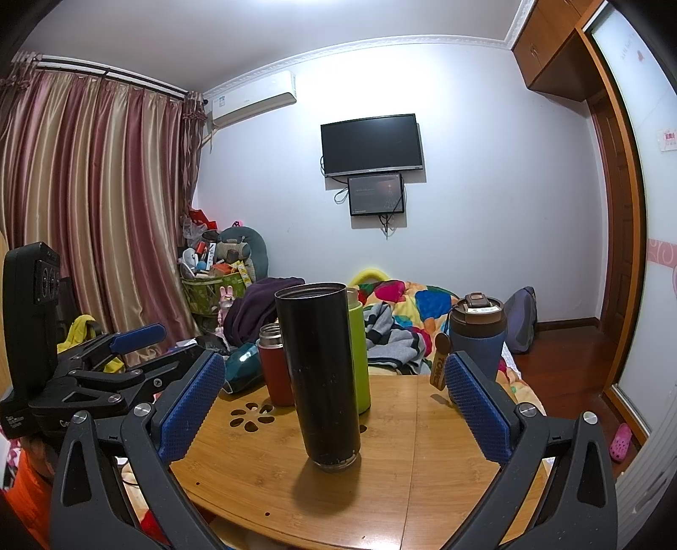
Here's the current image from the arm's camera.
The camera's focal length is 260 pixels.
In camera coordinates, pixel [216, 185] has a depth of 2.220m.
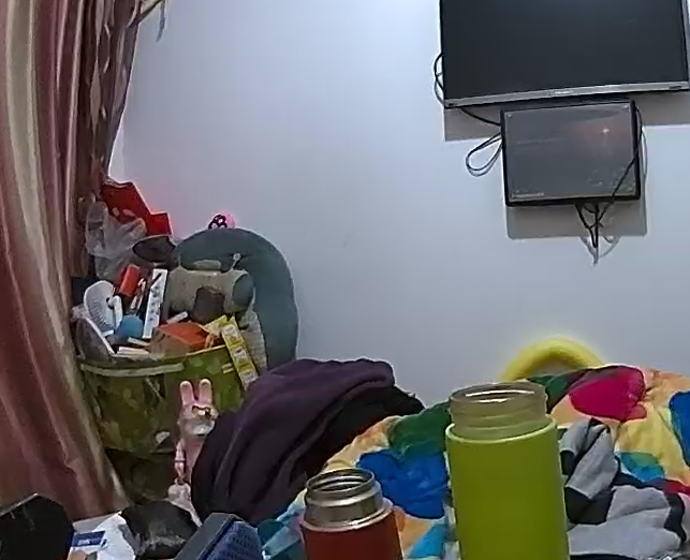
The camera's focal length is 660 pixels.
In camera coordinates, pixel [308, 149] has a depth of 2.244m.
